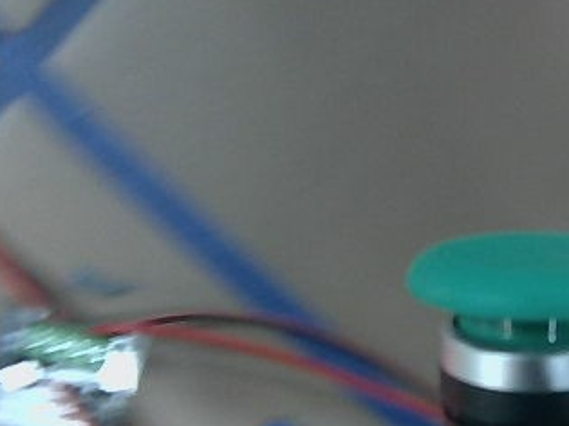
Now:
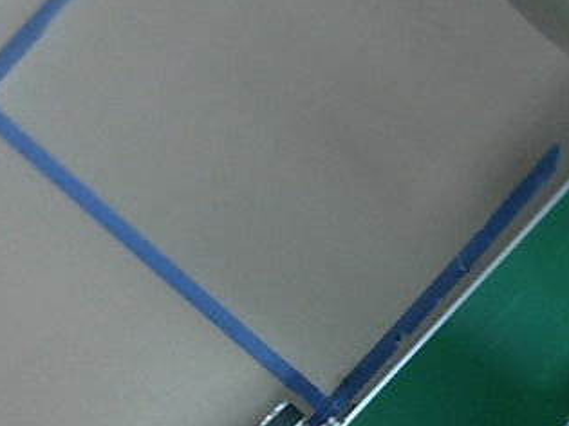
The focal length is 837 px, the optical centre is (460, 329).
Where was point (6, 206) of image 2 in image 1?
out of view
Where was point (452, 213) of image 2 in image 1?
out of view
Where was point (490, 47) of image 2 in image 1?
out of view
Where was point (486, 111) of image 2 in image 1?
out of view
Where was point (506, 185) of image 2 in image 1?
out of view
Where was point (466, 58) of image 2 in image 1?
out of view
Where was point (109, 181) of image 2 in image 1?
out of view
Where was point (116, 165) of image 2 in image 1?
out of view
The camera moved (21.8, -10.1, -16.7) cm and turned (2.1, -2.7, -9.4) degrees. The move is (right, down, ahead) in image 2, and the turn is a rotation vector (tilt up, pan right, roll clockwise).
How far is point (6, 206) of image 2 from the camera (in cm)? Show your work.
In image 1: out of view, so can't triangulate
Estimated depth ≈ 42.6 cm
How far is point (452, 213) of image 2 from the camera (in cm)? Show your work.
In image 1: out of view, so can't triangulate
Estimated depth ≈ 44.4 cm
